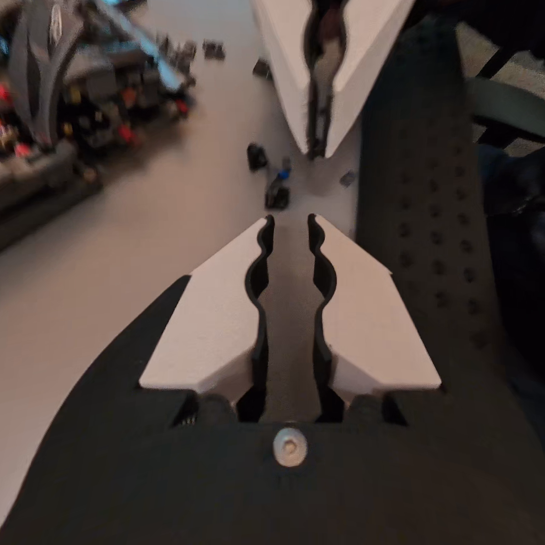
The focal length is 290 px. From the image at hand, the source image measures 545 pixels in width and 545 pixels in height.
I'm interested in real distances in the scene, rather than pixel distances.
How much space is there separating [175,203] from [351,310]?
0.479 feet

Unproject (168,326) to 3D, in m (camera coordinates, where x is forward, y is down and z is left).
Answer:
(0.080, 0.014, 0.027)

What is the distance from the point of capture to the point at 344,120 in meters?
0.106

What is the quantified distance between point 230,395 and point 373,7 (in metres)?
0.132

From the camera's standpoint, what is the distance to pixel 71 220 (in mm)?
173

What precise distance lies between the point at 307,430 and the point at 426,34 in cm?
36.6

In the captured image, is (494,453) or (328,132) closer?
(494,453)

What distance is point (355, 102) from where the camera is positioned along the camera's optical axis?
0.104 m

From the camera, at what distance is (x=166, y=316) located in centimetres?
8.3

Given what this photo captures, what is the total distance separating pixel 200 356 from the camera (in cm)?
7.2

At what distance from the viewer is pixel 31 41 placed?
111 mm

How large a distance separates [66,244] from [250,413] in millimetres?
138

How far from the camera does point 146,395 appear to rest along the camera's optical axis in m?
0.066

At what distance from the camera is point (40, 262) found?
0.539 feet

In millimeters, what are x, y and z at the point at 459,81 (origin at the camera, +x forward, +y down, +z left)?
(243, -181, -177)

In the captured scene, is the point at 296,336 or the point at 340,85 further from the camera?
the point at 296,336

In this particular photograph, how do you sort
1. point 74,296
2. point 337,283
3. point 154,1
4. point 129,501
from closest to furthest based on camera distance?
point 129,501, point 337,283, point 74,296, point 154,1
